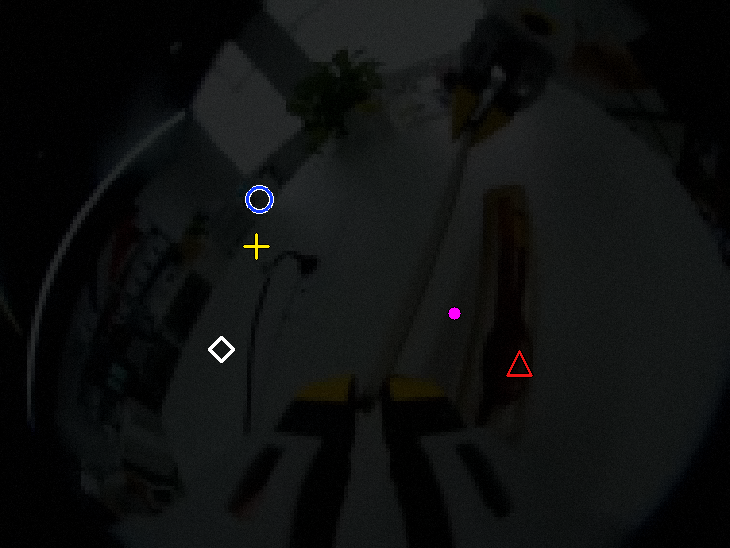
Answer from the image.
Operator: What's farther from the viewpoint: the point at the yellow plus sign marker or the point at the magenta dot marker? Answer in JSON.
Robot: {"result": "point at the yellow plus sign marker"}
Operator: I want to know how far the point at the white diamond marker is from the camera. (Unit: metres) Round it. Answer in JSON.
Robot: {"result_m": 0.41}
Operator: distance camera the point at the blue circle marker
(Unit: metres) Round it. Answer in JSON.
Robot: {"result_m": 2.66}
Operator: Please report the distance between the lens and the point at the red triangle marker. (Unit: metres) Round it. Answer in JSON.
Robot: {"result_m": 0.13}
